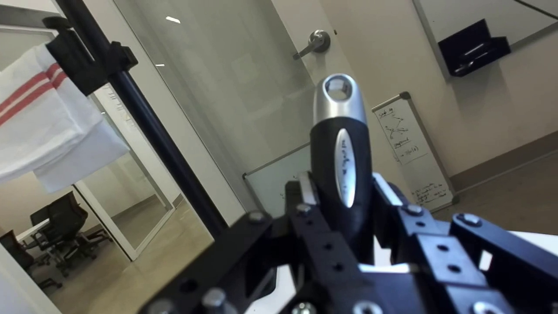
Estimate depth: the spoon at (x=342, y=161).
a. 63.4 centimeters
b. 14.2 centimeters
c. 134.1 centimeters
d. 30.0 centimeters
b. 14.2 centimeters
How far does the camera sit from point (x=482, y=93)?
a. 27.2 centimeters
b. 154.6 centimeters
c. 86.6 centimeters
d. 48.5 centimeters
b. 154.6 centimeters
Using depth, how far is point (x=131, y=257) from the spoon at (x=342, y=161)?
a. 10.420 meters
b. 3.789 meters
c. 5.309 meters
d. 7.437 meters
b. 3.789 meters
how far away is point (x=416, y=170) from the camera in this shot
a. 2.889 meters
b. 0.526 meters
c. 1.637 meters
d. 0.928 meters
c. 1.637 meters
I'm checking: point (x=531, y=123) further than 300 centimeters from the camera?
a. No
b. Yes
a. No
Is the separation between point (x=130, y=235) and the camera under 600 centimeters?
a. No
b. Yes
b. Yes
